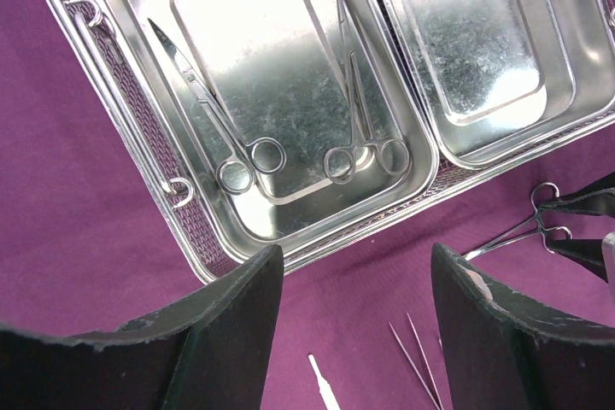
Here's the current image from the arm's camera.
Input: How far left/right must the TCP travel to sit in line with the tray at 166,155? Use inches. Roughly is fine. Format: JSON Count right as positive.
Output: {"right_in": -4}
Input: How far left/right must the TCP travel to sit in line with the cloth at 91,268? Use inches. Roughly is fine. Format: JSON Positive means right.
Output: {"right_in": -8}
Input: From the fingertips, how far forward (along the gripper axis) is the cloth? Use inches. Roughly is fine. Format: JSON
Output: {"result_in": 2}
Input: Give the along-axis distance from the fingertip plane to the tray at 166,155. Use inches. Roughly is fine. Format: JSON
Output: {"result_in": 3}
